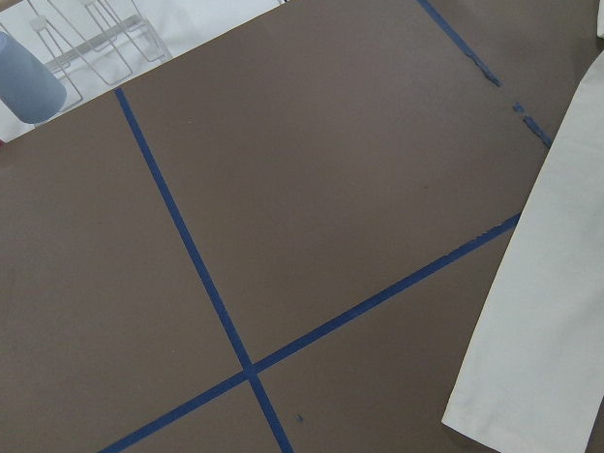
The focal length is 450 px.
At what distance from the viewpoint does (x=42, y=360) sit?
0.472m

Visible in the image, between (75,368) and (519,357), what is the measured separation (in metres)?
0.444

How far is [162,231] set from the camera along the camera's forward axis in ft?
1.669

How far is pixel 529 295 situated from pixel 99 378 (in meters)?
0.442

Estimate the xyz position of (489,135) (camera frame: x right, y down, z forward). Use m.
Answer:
(0.212, -0.104, 0.509)

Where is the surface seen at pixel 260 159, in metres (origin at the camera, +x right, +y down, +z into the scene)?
(-0.048, -0.079, 0.528)

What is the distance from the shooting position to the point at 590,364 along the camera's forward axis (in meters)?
0.418

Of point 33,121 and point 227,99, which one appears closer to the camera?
point 227,99

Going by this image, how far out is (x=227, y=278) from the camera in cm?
48.2

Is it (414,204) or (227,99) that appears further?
(227,99)

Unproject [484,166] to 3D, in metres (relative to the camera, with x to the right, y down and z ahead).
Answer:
(0.201, -0.067, 0.497)

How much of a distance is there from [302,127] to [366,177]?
100mm

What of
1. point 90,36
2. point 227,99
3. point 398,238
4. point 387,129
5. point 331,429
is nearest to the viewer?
point 331,429

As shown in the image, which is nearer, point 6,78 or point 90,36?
point 6,78

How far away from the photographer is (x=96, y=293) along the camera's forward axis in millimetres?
491

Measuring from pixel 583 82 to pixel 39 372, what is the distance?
0.681 metres

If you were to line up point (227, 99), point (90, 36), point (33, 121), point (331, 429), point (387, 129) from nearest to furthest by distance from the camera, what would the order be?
point (331, 429), point (387, 129), point (227, 99), point (33, 121), point (90, 36)

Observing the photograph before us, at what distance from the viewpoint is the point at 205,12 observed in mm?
744

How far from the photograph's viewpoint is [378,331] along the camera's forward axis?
0.448m

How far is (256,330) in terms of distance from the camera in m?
0.460

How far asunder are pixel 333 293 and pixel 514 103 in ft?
1.003

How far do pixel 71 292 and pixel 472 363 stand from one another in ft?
1.398

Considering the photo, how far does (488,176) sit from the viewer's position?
19.38 inches
